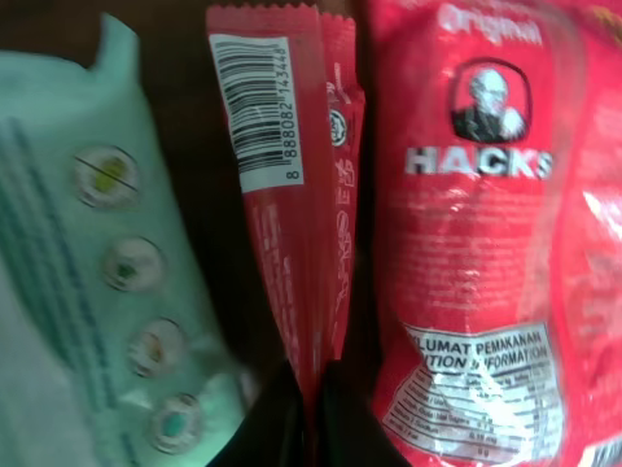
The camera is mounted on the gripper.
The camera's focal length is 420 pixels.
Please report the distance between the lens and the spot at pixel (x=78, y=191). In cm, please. 7.8 cm
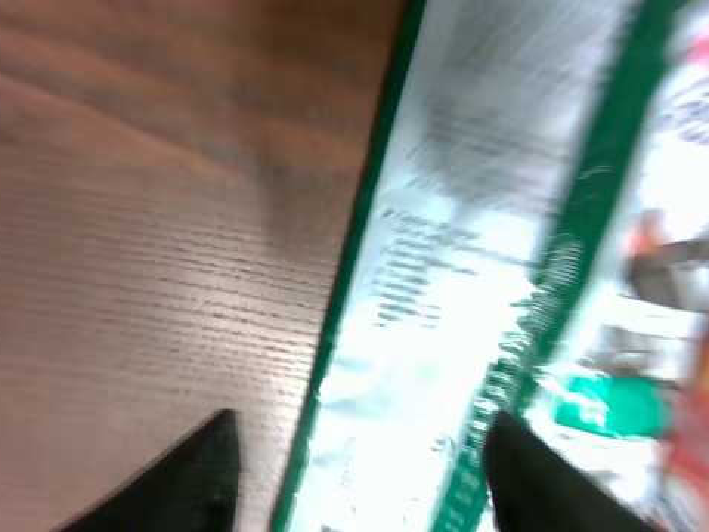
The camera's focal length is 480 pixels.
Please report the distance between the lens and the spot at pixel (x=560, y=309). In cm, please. 15.0 cm
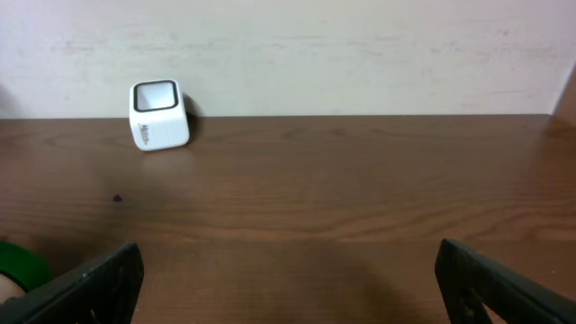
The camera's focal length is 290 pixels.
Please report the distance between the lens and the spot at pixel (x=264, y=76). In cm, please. 57.6 cm
